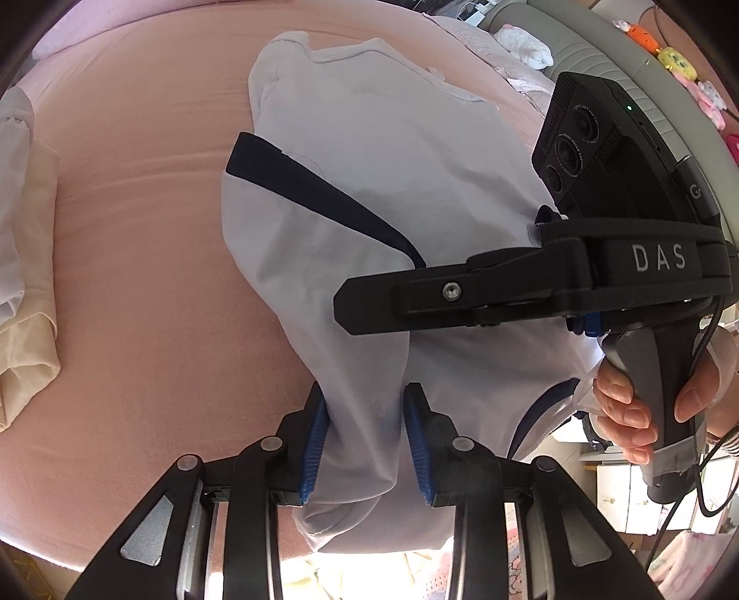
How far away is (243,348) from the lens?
13.0cm

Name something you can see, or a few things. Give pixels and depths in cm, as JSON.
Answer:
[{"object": "pink bed sheet", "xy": [129, 230], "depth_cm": 11.8}, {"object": "white shirt", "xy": [369, 194], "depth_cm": 17.2}]

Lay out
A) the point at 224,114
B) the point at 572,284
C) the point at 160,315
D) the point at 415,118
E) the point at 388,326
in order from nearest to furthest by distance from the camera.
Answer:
the point at 572,284
the point at 388,326
the point at 160,315
the point at 224,114
the point at 415,118

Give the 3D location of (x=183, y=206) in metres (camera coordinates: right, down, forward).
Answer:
(-0.107, -0.064, 0.134)

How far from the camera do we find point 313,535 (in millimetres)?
100

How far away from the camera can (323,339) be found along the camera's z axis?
0.11 meters

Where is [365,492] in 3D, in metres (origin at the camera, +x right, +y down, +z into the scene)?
(0.000, 0.076, 0.104)

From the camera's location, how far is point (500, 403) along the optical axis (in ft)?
0.49

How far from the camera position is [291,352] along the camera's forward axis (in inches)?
5.41

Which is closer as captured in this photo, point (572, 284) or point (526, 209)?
point (572, 284)

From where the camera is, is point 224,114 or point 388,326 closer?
point 388,326

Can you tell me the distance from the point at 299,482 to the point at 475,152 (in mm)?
280

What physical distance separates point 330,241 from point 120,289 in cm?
11.7

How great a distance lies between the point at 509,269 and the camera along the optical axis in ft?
0.23

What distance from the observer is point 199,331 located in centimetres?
12.4

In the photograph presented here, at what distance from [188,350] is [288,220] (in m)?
0.08

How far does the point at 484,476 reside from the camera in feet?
0.21

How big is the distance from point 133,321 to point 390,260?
13.4 cm
